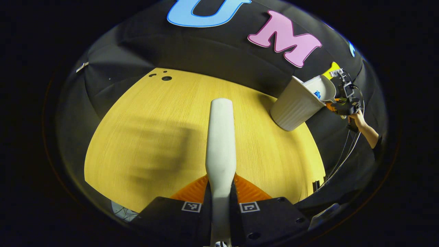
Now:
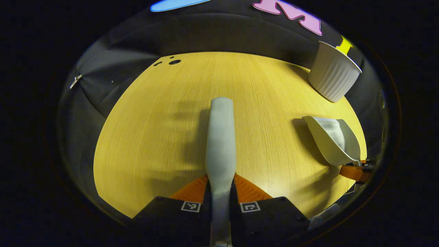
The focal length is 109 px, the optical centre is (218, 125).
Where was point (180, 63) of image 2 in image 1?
[171, 81]
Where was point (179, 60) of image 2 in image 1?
[171, 77]
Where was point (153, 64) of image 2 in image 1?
[149, 74]
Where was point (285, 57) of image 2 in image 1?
[258, 86]
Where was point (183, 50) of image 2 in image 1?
[176, 66]
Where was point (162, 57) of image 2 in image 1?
[157, 68]
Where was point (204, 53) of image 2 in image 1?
[192, 74]
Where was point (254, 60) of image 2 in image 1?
[230, 88]
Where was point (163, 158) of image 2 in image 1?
[153, 153]
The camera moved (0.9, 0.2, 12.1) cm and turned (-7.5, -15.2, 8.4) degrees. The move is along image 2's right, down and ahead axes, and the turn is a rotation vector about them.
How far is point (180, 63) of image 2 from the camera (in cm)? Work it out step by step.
Same point in image 1: (171, 81)
Lens distortion: too large to triangulate
Estimated depth: about 35.5 cm
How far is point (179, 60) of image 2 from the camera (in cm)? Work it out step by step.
Same point in image 1: (171, 77)
Lens distortion: too large to triangulate
Estimated depth: about 37.8 cm
